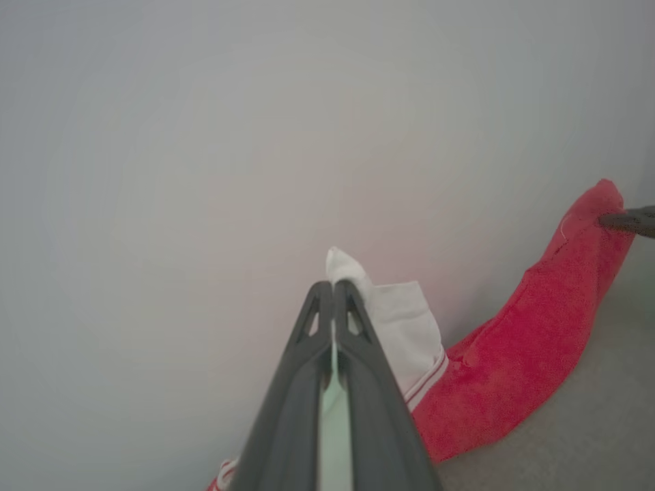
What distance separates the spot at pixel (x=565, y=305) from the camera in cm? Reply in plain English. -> Its depth is about 29.1 cm.
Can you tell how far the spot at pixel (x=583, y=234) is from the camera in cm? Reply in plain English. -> Roughly 29.2 cm.
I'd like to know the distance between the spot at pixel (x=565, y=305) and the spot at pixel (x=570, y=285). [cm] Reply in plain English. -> Looks like 1.9 cm.
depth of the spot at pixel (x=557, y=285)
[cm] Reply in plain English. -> Approximately 29.8 cm.
